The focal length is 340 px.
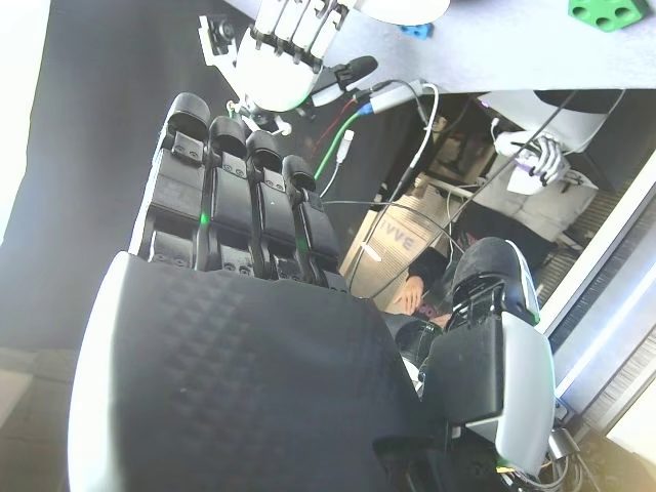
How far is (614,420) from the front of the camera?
0.407 meters

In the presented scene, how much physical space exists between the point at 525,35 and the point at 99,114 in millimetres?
801

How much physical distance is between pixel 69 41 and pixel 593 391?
106.4cm

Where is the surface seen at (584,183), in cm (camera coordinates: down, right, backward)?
(-29.0, 83.2, -112.3)

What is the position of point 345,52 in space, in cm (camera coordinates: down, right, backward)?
(-42.2, 1.5, -65.2)

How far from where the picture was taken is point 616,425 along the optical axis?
40.7cm

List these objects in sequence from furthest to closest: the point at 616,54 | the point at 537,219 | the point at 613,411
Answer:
1. the point at 537,219
2. the point at 613,411
3. the point at 616,54

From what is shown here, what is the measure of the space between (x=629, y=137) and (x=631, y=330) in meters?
0.896

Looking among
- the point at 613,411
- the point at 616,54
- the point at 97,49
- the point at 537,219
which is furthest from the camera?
the point at 537,219

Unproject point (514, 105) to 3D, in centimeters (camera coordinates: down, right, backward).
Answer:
(-43.7, 46.6, -88.5)

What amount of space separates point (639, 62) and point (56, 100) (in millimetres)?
913

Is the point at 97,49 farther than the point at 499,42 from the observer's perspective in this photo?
Yes

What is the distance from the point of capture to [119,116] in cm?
73.6

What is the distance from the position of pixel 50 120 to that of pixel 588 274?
0.998m

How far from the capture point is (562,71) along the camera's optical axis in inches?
13.96

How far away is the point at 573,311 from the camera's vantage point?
1.597 ft

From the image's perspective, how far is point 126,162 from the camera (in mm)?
780

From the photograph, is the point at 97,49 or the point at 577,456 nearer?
the point at 577,456

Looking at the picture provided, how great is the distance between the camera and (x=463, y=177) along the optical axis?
6.772 ft

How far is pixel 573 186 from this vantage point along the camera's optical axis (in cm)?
124.5

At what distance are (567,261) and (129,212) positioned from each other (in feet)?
6.102

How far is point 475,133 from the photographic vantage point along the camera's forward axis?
6.647 feet

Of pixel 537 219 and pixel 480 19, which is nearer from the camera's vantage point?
pixel 480 19
